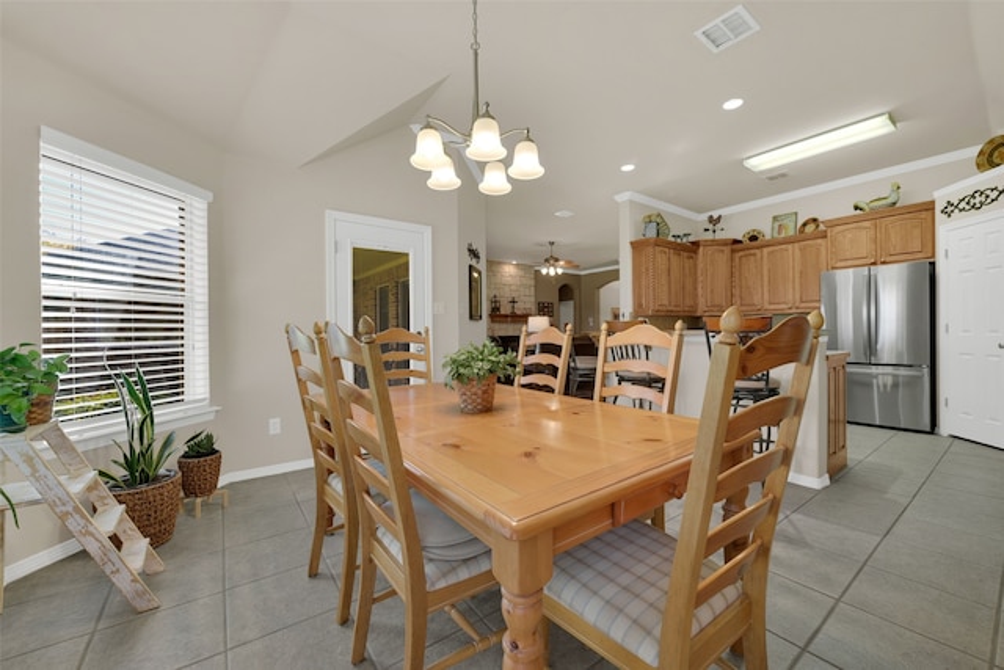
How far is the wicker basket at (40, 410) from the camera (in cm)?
170.7
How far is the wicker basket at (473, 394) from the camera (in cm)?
165.6
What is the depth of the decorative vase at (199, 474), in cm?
244.7
